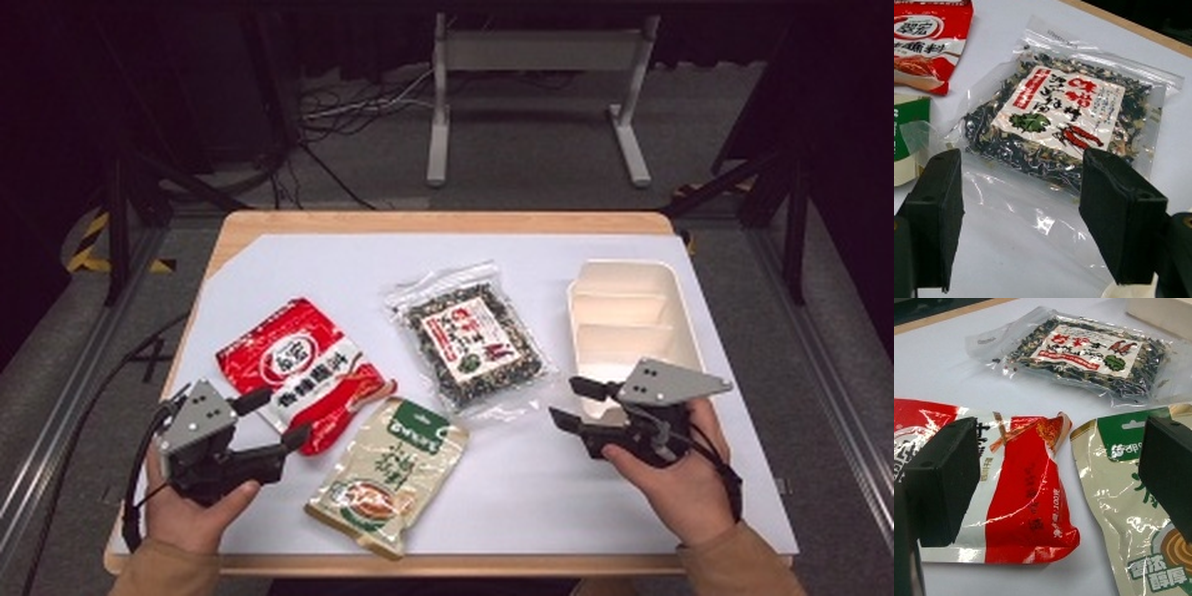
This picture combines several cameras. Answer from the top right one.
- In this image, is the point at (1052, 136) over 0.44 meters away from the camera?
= No
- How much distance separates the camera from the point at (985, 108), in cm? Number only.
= 27.6
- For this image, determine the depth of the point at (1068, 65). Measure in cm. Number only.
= 35.3
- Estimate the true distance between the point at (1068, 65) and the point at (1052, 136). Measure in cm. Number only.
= 12.3
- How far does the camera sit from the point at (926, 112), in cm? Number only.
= 26.7
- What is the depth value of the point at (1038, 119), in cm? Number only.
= 27.7
